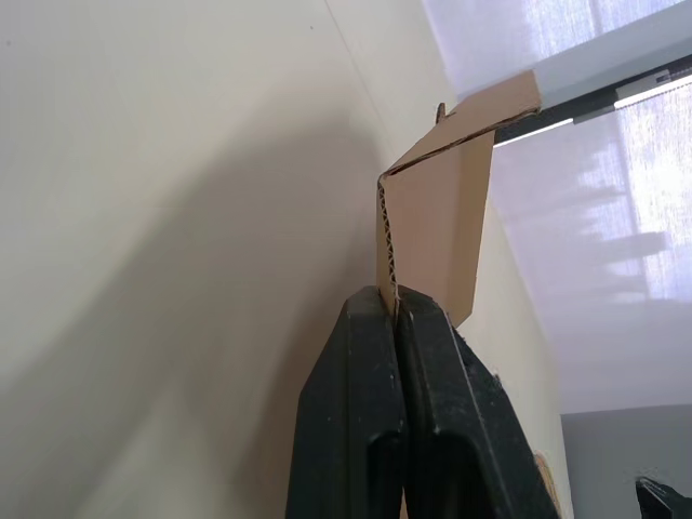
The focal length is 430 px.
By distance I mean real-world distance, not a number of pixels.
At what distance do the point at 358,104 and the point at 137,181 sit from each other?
0.217 m

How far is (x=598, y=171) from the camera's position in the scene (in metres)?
0.879

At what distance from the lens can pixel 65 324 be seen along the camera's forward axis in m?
0.098

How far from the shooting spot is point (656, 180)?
856 millimetres

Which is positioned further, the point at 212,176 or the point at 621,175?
the point at 621,175

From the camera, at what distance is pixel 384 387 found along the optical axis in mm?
61

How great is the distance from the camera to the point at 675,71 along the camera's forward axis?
29.46 inches

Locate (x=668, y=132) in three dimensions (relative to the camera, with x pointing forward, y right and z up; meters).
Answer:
(0.809, 0.609, 0.239)

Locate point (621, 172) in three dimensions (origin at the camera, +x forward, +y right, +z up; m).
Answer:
(0.867, 0.555, 0.174)

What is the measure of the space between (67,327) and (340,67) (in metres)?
0.253

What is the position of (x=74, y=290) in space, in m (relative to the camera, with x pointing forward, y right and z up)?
(0.101, -0.066, -0.008)

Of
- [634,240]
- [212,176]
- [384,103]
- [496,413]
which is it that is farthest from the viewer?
[634,240]

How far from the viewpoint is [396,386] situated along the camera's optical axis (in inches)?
2.41

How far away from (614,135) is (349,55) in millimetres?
744

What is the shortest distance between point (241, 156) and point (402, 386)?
12.9 cm

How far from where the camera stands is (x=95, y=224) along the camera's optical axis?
0.360 feet

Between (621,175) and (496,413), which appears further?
(621,175)

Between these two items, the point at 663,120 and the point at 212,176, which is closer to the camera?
the point at 212,176

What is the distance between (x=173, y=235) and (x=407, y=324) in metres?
0.087

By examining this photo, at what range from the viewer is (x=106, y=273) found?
109 mm

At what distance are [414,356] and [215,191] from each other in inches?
4.27

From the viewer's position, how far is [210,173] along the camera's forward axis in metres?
0.151

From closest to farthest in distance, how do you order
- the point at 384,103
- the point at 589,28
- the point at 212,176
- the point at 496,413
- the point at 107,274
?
the point at 496,413 → the point at 107,274 → the point at 212,176 → the point at 384,103 → the point at 589,28
